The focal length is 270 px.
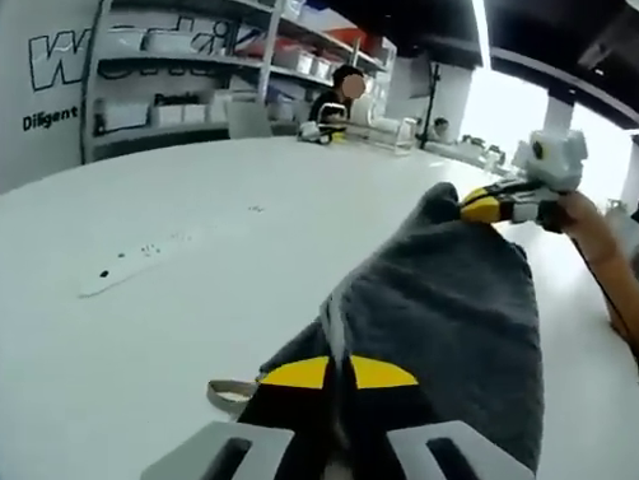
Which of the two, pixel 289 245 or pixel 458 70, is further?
pixel 458 70

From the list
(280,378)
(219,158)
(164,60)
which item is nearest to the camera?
(280,378)

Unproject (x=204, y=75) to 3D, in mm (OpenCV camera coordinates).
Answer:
(-1191, -1645, 2180)

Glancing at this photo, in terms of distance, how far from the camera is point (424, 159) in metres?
1.220

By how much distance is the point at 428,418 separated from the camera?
2.52 inches

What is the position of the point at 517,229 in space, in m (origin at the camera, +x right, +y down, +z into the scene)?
(0.443, -0.023, 0.487)

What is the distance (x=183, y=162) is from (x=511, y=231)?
2.488ft

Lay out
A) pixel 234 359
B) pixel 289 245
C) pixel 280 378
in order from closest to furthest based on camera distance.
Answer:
pixel 280 378 < pixel 234 359 < pixel 289 245

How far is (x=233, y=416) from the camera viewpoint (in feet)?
0.384

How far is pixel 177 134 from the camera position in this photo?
2068 millimetres

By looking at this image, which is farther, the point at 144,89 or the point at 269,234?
the point at 144,89

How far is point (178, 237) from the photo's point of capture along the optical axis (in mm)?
276

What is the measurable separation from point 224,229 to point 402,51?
623.2 centimetres

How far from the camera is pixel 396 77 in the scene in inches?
195.33

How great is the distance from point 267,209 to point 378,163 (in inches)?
22.83

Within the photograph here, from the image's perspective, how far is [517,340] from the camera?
0.164 m

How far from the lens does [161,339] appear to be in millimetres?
155

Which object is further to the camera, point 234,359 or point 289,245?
point 289,245

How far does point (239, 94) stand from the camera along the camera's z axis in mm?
2362

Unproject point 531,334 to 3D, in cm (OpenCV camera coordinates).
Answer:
(17.8, 8.1, 16.6)

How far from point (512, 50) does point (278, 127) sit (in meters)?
4.407

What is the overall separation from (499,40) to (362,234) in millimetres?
5120

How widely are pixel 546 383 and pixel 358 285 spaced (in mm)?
191
